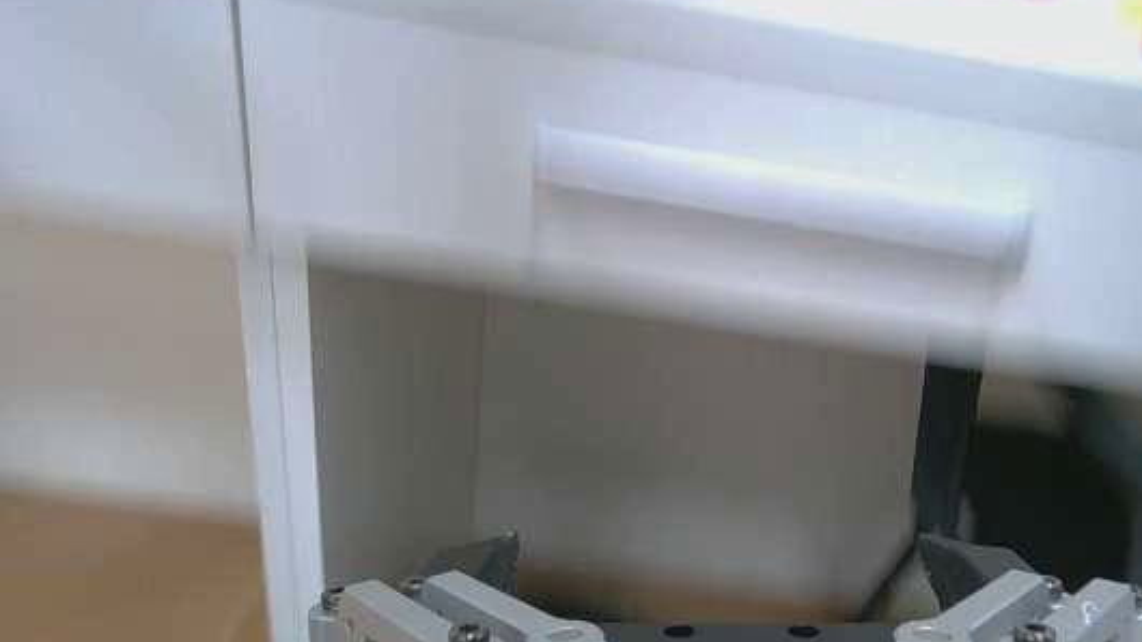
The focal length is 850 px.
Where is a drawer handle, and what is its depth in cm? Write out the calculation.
Position in the image: (787, 188)
Edge pixels: (540, 163), (1026, 232)
Apparent span = sqrt((1026 - 540)^2 + (232 - 163)^2) = 491 px
Actual span: about 21.9 cm
Distance = focal length * actual span / apparent span = 850 * 21.9 / 491 = 37.9 cm
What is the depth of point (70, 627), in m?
0.930
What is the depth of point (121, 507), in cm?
107.5
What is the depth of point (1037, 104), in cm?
35.7
